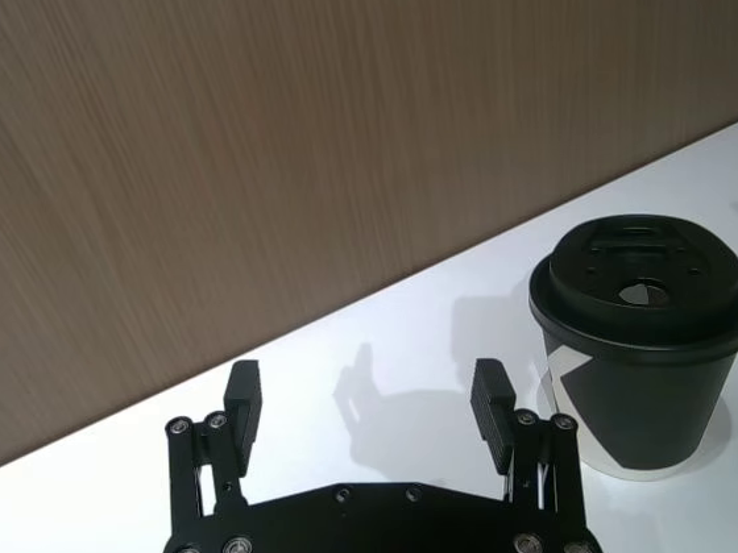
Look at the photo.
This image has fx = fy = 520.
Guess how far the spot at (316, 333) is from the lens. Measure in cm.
41.0
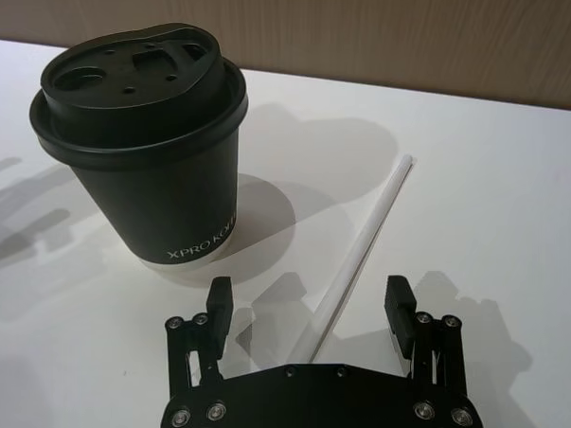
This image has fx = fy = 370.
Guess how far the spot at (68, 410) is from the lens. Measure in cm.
16.4
